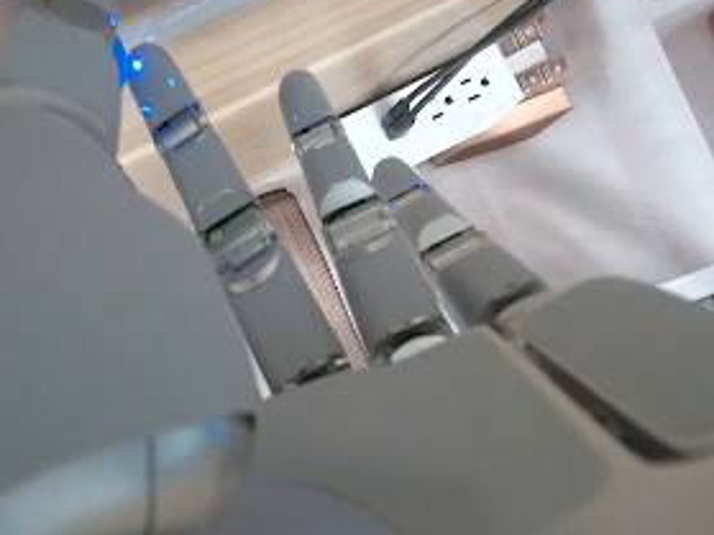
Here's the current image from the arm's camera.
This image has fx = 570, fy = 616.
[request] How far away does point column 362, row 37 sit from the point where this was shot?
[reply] ~29.9 cm.
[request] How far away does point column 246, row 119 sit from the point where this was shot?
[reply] ~31.7 cm.
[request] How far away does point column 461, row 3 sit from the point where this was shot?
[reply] ~33.7 cm.
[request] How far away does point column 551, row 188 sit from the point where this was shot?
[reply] ~50.5 cm.
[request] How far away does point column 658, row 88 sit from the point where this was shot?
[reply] ~47.8 cm.
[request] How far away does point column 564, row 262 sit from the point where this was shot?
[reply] ~48.7 cm.
